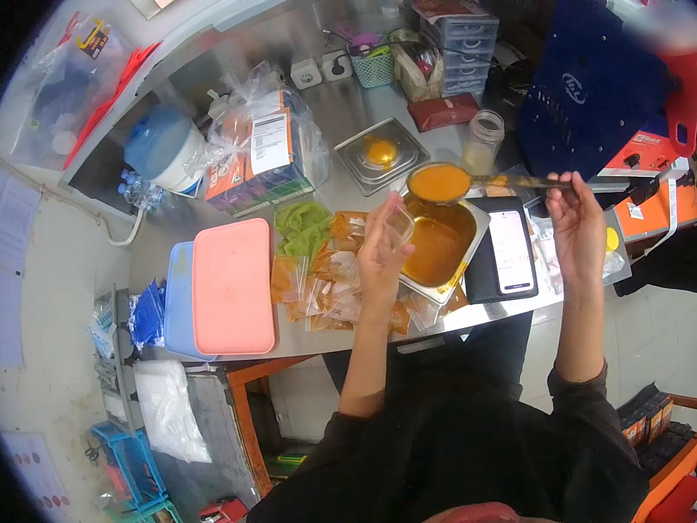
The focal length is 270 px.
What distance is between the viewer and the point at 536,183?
21.2 cm

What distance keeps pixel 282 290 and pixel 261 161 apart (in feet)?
0.87

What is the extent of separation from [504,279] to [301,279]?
386mm

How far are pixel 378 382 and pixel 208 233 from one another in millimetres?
527

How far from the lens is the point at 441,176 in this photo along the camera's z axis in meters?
0.22

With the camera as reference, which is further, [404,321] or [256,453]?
[256,453]

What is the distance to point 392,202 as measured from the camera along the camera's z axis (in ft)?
1.07

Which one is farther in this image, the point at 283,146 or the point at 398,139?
the point at 398,139

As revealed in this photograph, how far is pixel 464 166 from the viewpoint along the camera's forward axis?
457 millimetres

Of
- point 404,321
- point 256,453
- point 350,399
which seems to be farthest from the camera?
point 256,453

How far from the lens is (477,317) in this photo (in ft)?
2.06

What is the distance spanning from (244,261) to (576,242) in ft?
2.00

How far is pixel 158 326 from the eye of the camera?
0.61m

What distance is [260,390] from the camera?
1210 mm

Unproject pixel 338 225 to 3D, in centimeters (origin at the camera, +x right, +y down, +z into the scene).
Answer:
(-2.1, -7.2, 54.4)

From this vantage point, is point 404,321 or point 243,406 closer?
point 404,321

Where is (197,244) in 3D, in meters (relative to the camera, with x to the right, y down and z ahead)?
(-0.394, -0.045, 0.614)

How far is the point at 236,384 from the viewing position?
0.59 m

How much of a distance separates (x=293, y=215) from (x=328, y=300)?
8.21 inches

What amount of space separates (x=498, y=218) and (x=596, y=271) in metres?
0.28

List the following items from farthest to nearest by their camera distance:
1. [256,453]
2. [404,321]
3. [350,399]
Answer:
1. [256,453]
2. [404,321]
3. [350,399]

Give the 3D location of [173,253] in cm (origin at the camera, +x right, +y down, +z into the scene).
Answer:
(-51.6, -2.7, 66.3)

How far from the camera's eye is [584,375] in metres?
0.23
